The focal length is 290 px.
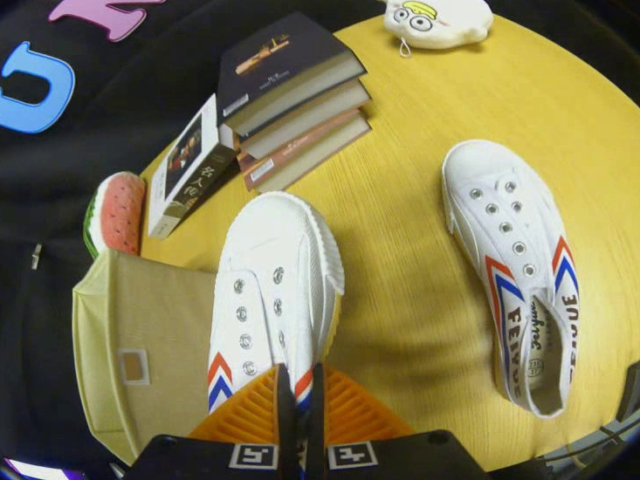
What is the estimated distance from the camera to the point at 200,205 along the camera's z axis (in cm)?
46.5

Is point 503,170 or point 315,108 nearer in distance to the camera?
point 503,170

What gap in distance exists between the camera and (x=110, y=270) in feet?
0.718

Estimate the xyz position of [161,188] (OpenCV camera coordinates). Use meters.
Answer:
(-0.302, -0.119, 0.481)

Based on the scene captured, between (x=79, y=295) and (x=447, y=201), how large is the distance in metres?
0.490

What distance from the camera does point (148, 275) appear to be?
257mm

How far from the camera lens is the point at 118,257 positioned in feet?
0.764

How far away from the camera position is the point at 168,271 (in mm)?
282

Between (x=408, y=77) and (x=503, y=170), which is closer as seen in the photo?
(x=503, y=170)

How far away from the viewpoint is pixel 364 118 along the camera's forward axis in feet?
1.023

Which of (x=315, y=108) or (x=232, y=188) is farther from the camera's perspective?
(x=232, y=188)

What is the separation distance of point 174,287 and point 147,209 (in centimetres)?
43.0

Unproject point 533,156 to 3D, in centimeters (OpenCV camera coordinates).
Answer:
(21.6, -9.9, 21.6)

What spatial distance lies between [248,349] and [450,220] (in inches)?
7.53

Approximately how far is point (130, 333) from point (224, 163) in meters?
0.291

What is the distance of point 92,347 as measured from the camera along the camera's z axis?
29.2cm

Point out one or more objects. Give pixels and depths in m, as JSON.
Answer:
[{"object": "white shoe", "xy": [273, 296], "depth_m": 0.152}]

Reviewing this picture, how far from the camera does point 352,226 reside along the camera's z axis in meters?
0.305
